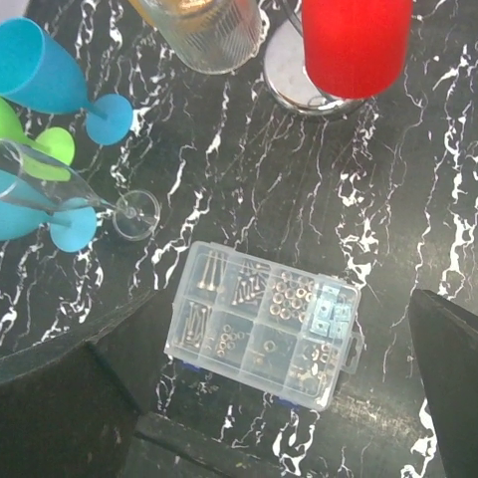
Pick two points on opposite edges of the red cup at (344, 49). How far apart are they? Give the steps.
Physical size ≈ 7.2 cm
Edges: (305, 49), (405, 49)
Apparent size = 405 - 305 = 100 px
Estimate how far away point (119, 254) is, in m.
0.570
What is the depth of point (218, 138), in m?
0.559
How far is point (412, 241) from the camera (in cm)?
48.5
